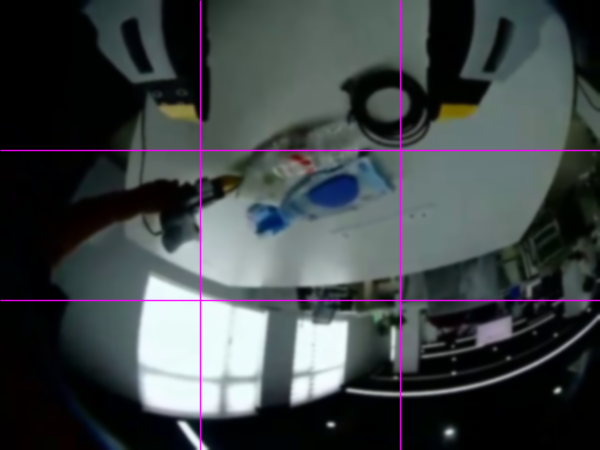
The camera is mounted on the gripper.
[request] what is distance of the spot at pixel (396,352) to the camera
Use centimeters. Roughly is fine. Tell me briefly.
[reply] I'd estimate 383 centimeters.
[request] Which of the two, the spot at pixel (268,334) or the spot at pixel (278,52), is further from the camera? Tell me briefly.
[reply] The spot at pixel (268,334) is farther.
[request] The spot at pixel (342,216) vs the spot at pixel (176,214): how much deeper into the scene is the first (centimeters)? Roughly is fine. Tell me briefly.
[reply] About 20 centimeters further away.
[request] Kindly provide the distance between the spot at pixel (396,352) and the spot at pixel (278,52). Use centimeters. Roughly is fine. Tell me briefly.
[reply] About 576 centimeters.
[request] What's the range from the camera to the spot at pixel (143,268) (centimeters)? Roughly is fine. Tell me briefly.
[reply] Close to 141 centimeters.
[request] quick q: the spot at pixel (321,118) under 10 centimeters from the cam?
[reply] no
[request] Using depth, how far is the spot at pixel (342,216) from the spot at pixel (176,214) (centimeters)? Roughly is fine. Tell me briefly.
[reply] Just about 36 centimeters.
